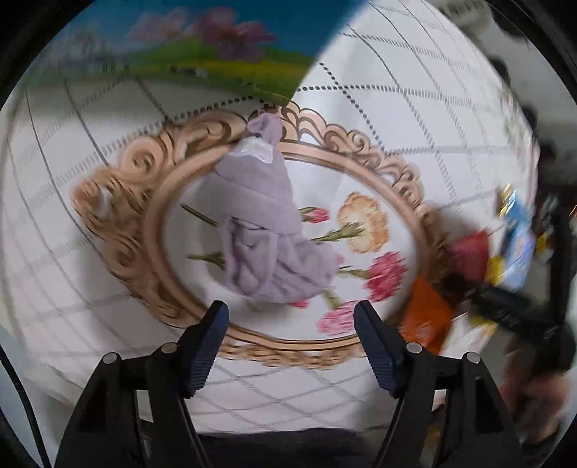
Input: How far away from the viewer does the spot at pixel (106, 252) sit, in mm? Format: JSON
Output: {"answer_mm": 130}
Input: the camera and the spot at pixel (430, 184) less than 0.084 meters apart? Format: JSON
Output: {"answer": false}
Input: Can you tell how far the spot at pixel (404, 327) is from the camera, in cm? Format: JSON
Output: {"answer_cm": 18.0}
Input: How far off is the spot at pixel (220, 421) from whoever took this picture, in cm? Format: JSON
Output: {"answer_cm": 20.0}
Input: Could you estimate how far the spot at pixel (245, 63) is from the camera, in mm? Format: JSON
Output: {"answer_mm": 78}
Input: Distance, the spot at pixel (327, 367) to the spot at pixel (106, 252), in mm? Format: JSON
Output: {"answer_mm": 230}
